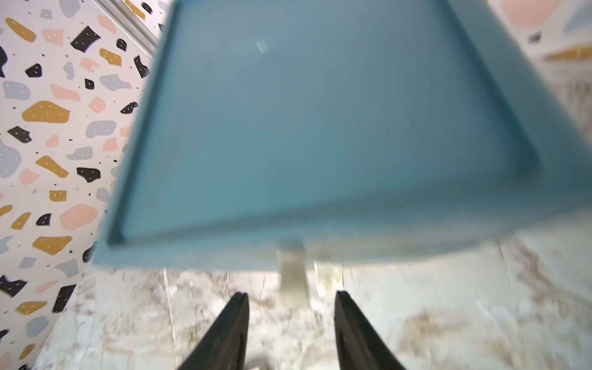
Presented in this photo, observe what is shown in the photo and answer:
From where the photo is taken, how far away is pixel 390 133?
0.064 meters

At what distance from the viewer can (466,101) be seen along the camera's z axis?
0.193 feet

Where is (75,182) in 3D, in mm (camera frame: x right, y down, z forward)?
(-475, -3, 453)

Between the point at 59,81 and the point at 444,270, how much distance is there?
707mm

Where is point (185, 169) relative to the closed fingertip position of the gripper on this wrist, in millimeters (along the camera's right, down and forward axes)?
(-50, -57, 1)

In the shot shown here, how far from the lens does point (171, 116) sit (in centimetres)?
11.7

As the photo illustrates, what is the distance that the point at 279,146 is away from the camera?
79 mm

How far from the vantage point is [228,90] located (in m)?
0.104

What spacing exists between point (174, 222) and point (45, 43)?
0.565 m

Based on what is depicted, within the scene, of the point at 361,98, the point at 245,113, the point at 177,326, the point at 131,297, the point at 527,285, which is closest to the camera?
the point at 361,98

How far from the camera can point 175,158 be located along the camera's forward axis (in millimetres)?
103

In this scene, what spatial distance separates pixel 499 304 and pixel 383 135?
0.259 metres

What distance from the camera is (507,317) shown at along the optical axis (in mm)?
200

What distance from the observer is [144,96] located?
13.4 cm

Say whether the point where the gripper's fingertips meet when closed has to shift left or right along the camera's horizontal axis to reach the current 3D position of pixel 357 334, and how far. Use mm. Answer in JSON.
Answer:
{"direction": "right", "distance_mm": 21}

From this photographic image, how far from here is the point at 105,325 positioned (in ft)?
1.206

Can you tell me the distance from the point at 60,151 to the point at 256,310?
50.3 cm

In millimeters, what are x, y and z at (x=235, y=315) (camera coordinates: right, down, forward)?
(-21, 45, 76)

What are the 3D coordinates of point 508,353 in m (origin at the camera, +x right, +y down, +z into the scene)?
(0.201, 0.147, 0.192)

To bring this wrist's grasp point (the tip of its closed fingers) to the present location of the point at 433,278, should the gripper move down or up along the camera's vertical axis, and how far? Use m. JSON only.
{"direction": "down", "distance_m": 0.048}

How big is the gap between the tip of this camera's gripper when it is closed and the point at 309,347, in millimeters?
203

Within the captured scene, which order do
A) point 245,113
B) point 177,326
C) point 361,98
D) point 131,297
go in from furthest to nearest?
1. point 131,297
2. point 177,326
3. point 245,113
4. point 361,98

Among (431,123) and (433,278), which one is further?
(433,278)

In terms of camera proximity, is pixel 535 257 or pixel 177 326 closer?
pixel 535 257

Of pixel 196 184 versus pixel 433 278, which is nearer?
pixel 196 184

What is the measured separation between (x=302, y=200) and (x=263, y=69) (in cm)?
6.6

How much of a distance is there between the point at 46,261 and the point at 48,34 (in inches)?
16.58
